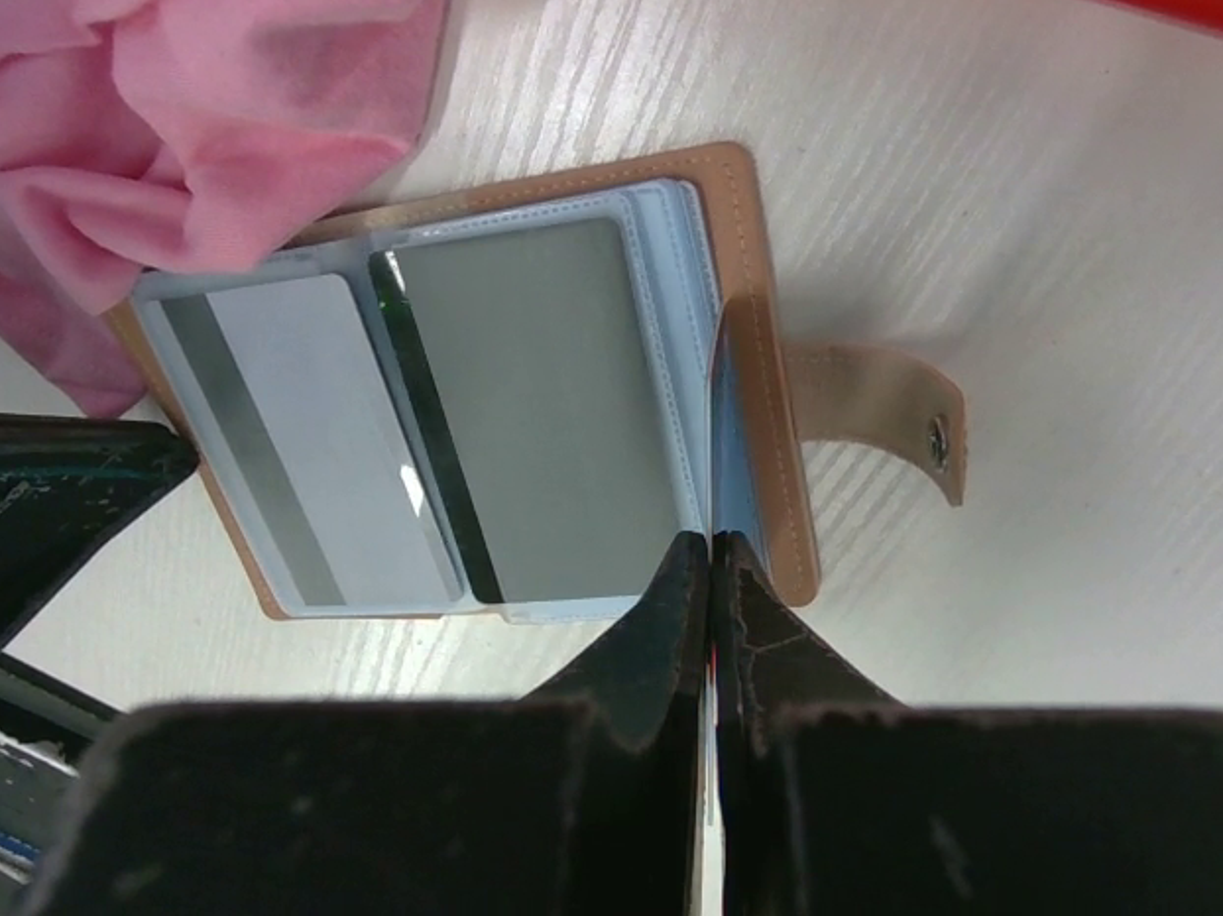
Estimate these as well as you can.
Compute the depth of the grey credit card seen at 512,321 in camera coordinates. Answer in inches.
7.2 inches
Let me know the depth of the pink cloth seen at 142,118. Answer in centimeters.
17.4 centimeters
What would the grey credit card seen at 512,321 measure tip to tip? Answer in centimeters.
8.8 centimeters
